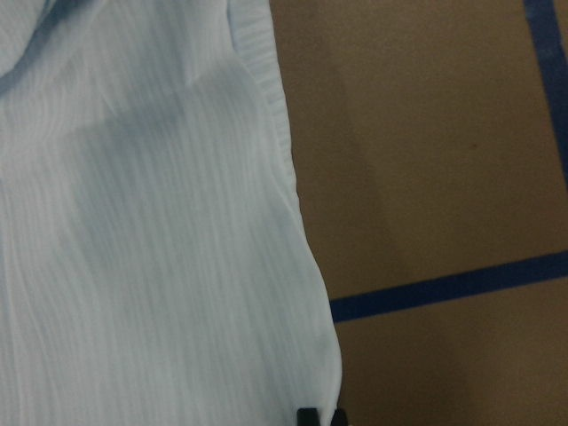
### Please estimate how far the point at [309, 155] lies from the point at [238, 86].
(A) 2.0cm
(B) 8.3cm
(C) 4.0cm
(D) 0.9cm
C

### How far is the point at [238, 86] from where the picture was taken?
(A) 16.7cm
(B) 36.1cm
A

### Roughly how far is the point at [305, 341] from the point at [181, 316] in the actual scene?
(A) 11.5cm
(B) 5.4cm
B

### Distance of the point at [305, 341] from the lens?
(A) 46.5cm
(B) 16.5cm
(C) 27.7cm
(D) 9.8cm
B

